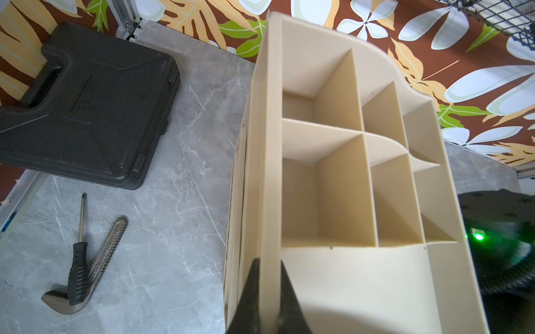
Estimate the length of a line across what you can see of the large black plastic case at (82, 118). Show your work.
Real size ≈ 23.1 cm
Opposite edges: (65, 176), (108, 35)
Size in the image = √((108 - 65)² + (176 - 35)²) = 147 px
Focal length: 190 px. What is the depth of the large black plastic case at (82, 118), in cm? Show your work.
Distance = focal length · real size / size in the image = 190 · 23.1 / 147 = 29.9 cm
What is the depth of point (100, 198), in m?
0.305
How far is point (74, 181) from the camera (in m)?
0.303
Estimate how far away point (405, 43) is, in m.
0.370
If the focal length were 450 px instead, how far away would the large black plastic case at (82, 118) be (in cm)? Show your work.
Distance = focal length · real size / size in the image = 450 · 23.1 / 147 = 70.7 cm
